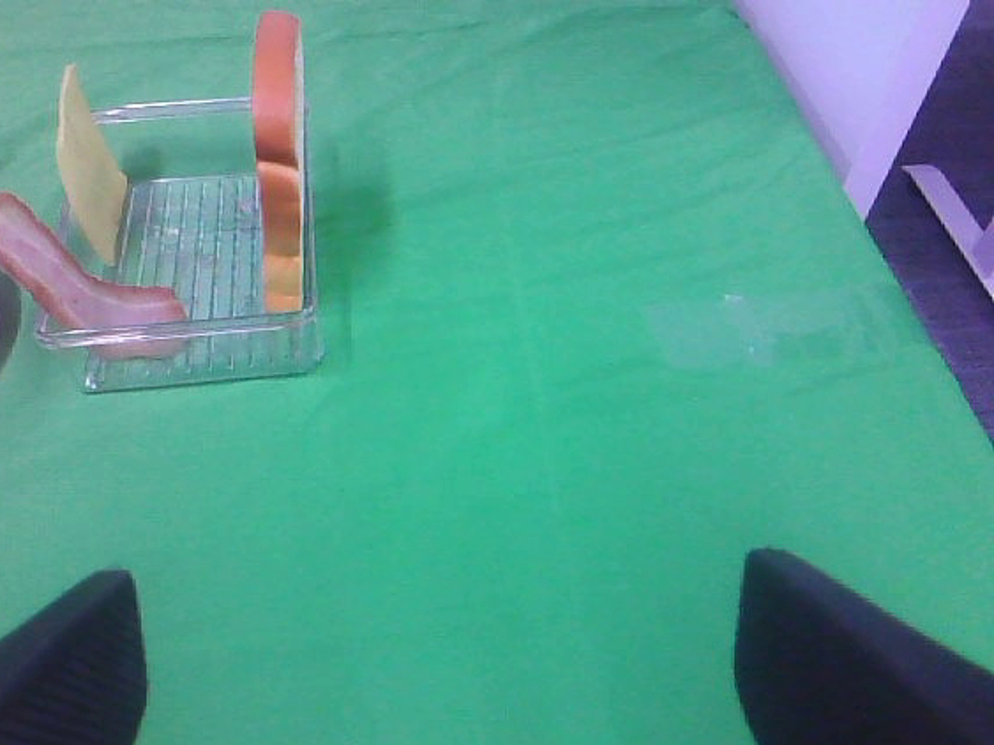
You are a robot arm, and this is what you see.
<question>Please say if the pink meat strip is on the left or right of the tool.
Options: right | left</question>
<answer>left</answer>
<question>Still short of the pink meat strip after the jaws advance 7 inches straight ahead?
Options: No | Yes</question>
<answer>Yes</answer>
